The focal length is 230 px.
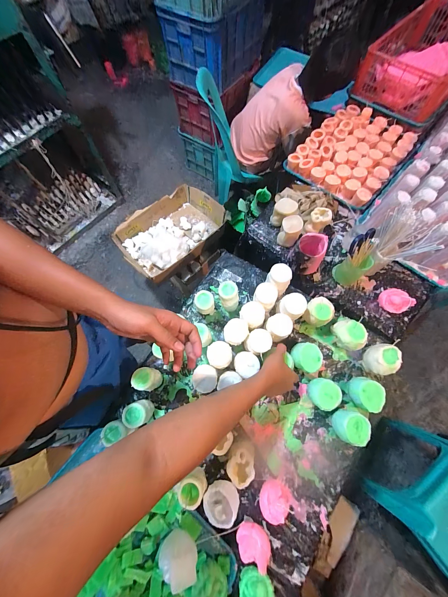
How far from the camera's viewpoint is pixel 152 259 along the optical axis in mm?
1087

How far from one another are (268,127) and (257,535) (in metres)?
1.375

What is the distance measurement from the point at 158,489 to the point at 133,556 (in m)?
0.368

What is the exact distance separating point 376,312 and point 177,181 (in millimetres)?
1614

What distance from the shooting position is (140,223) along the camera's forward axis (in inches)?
44.51

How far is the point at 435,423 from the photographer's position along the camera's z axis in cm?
119.2

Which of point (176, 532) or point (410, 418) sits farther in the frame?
point (410, 418)

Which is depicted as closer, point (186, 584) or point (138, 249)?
point (186, 584)

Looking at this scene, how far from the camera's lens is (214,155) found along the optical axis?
144.5cm

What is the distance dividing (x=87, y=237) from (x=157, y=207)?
68.6 centimetres

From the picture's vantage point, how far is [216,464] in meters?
0.564

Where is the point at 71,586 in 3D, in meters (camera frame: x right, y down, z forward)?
(-0.128, 0.241, 0.191)

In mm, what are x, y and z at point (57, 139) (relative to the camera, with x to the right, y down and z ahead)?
(-988, -945, 1360)

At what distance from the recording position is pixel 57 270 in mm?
336

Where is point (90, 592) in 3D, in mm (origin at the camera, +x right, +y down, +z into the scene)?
(-264, 582, 453)

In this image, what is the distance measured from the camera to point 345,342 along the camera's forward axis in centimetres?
58.9

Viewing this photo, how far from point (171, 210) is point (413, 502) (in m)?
1.559

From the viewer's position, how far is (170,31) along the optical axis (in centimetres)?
104.3

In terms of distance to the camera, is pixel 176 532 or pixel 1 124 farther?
pixel 1 124

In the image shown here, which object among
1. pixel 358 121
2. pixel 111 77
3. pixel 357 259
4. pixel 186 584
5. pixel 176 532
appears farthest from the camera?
pixel 111 77

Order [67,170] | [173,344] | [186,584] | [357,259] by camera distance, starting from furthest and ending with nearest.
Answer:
[67,170]
[357,259]
[186,584]
[173,344]

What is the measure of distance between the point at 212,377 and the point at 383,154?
97.8cm

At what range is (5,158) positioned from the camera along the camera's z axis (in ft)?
3.397
